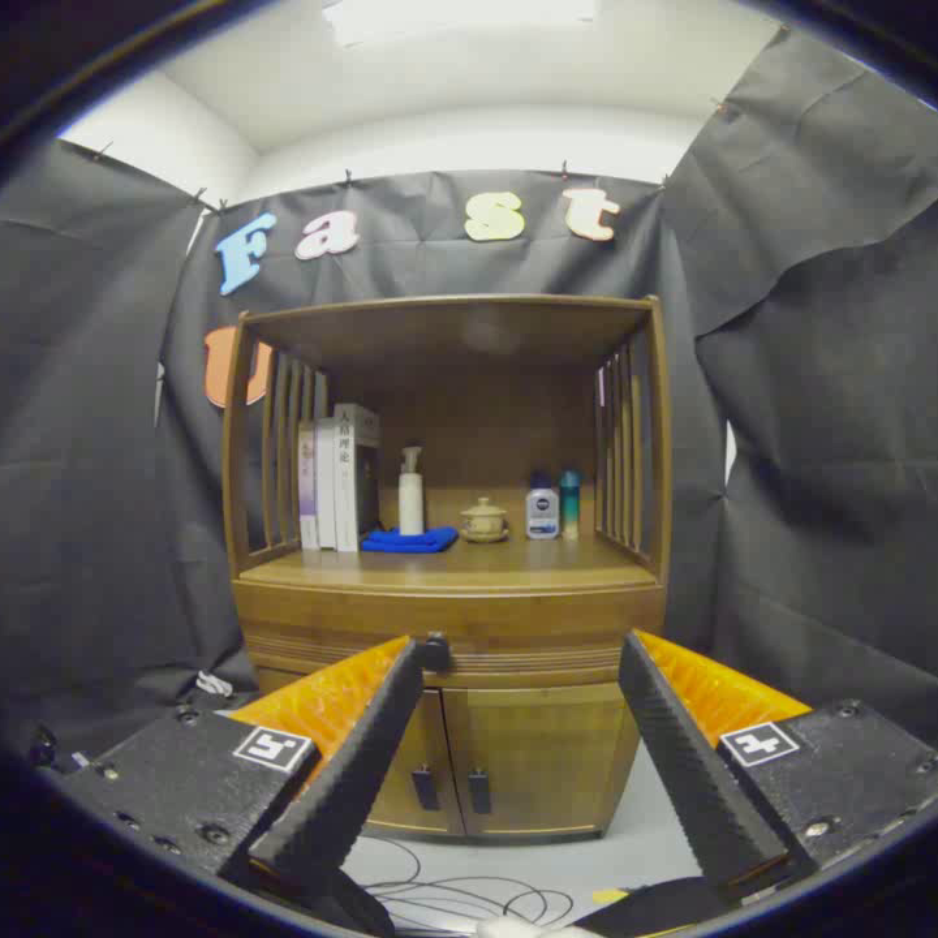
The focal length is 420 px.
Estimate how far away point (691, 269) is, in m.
1.070
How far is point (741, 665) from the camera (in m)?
0.856
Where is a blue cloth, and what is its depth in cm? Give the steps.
Position in the image: (384, 542)
Edges: (362, 544), (456, 538)
Span in the image = sqrt((456 - 362)^2 + (544 - 538)^2) = 94 px
True span: about 16.4 cm
Distance from the camera = focal length * true span / span in the image = 420 * 16.4 / 94 = 73.3 cm
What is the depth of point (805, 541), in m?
0.733
